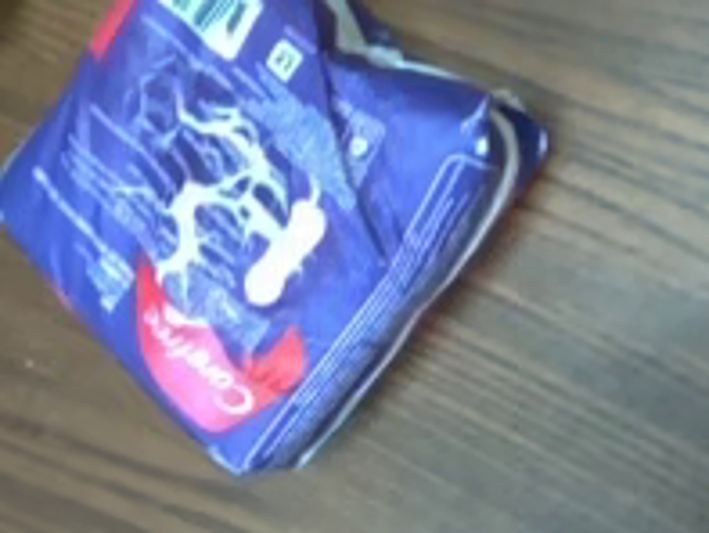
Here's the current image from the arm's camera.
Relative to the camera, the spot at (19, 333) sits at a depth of 42cm.
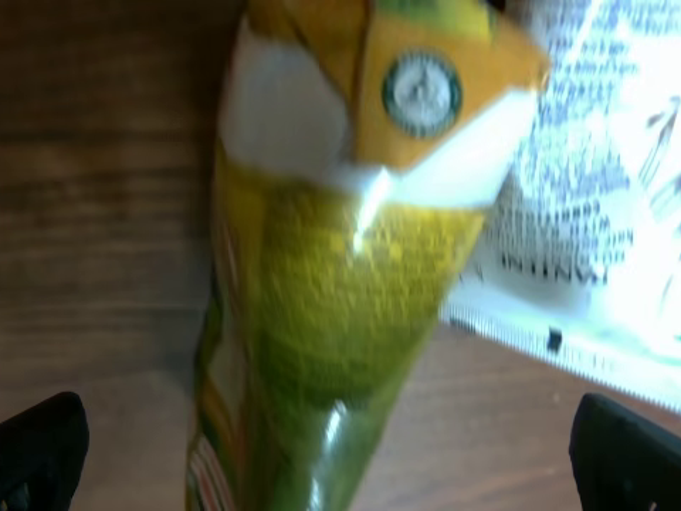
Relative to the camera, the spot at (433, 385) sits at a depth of 17cm.
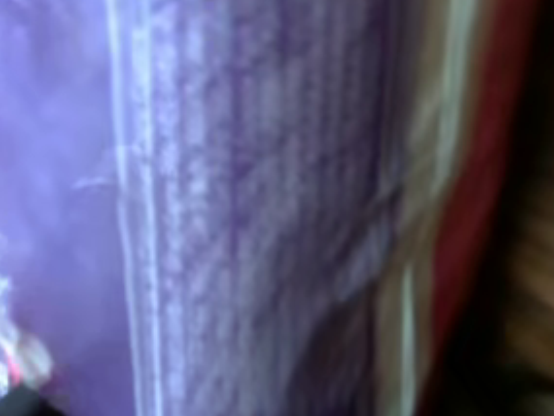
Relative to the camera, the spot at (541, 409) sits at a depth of 8cm.
